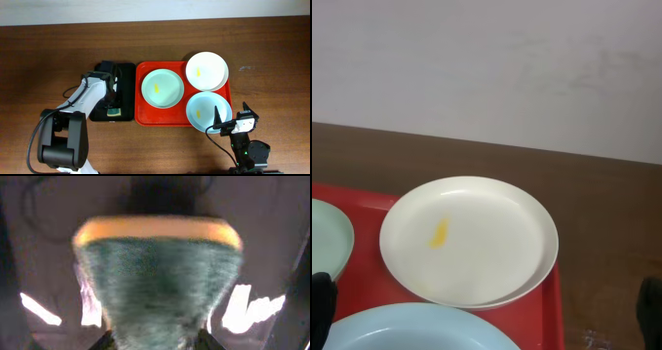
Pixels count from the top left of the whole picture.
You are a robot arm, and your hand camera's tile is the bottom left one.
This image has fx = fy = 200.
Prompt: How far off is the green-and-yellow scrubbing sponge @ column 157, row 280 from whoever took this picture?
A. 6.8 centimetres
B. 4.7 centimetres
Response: A.

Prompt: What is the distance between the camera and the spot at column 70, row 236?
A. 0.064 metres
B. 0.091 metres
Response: B.

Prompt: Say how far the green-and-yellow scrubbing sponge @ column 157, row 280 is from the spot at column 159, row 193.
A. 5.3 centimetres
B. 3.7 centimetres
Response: B.

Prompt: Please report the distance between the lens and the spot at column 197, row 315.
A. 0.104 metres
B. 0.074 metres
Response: B.

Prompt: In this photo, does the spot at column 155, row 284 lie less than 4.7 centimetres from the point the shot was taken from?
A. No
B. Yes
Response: A.

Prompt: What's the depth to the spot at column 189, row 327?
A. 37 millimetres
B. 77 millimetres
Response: B.

